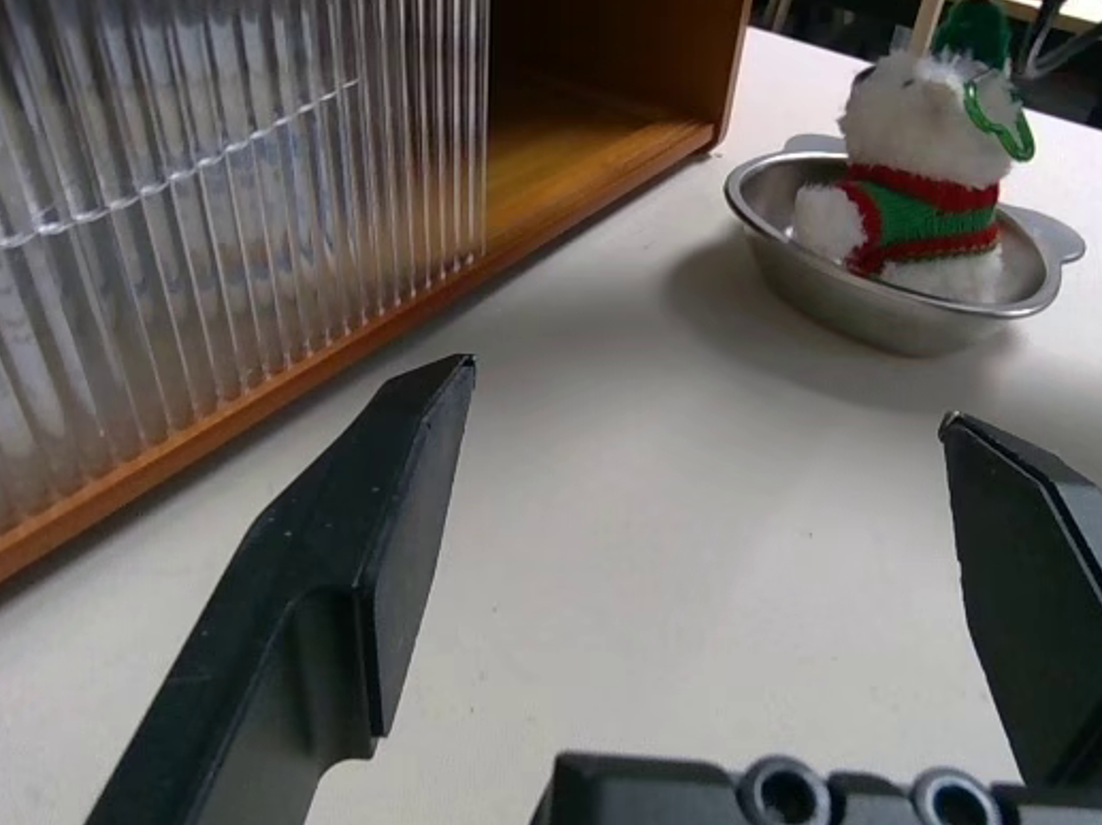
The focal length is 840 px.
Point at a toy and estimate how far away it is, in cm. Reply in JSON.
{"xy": [936, 131], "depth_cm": 33.6}
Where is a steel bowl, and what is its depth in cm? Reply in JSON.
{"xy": [894, 318], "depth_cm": 33.9}
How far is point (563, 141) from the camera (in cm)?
43.4
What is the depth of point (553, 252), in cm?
38.7
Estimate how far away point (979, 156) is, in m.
0.339
